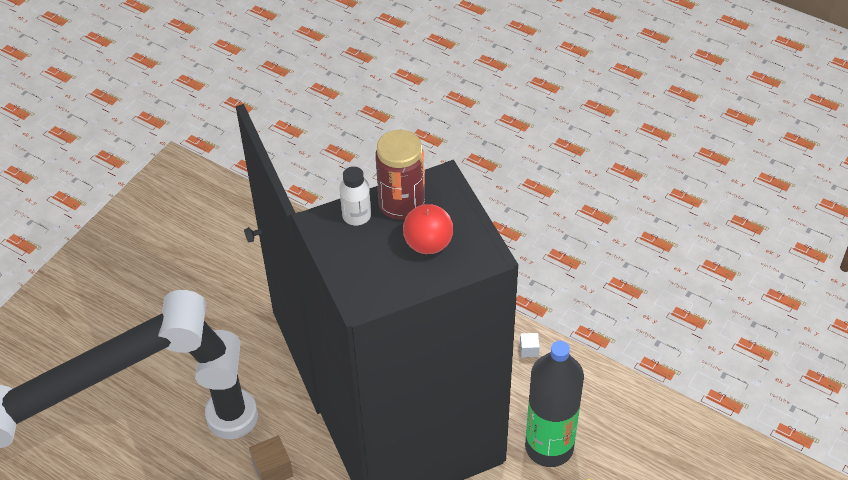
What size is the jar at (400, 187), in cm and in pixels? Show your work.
Real size: about 13.7 cm
Edges: (398, 130), (402, 219)
Size in pixels = sqrt((402 - 398)^2 + (219 - 130)^2) = 89 px
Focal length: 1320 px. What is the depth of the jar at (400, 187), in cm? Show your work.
Distance from the camera = focal length * real size / size in pixels = 1320 * 13.7 / 89 = 203.2 cm
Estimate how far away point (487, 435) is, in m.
2.25
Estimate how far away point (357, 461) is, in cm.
218.6
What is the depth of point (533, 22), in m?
4.34
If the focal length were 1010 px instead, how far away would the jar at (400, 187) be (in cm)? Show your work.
Distance from the camera = focal length * real size / size in pixels = 1010 * 13.7 / 89 = 155.5 cm
